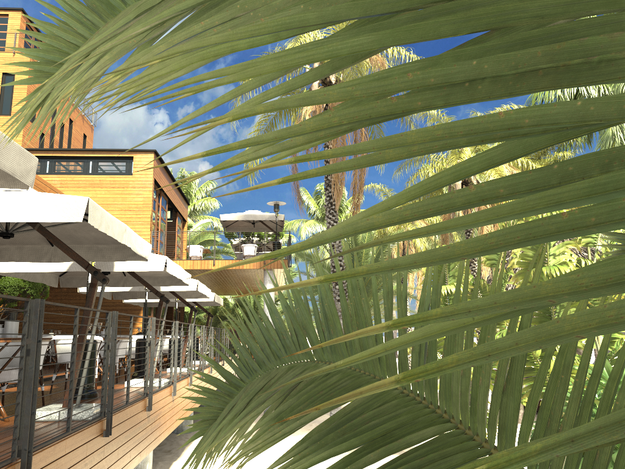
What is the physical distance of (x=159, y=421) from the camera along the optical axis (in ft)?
24.6

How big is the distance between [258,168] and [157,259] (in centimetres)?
783

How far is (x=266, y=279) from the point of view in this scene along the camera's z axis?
1882 cm

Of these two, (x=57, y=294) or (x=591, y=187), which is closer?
(x=591, y=187)

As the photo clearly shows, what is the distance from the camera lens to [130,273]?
8826 mm

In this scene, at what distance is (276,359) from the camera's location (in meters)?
1.42

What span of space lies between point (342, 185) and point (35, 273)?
8.17 meters

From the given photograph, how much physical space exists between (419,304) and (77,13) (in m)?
0.98

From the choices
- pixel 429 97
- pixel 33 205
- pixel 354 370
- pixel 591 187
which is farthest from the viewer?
pixel 33 205

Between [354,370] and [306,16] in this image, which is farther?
[354,370]

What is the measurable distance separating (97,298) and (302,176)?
61.9 feet

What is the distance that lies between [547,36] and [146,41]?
55cm

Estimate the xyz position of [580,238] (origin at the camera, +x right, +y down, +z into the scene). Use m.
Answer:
(3.92, 0.21, 7.93)

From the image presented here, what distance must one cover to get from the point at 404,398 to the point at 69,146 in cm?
3597

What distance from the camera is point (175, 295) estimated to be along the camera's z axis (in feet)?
39.7

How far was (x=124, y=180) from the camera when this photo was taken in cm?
1845

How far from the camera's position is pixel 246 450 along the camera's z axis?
1031 mm

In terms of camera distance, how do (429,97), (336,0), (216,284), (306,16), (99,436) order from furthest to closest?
1. (216,284)
2. (99,436)
3. (336,0)
4. (306,16)
5. (429,97)

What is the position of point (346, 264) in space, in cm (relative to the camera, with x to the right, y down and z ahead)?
(8, 9, 120)

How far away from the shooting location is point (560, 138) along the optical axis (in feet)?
0.99

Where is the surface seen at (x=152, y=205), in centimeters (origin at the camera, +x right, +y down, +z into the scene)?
(-546, -64, 1845)

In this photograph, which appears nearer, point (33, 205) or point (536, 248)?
point (33, 205)

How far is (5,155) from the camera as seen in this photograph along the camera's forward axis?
3052mm
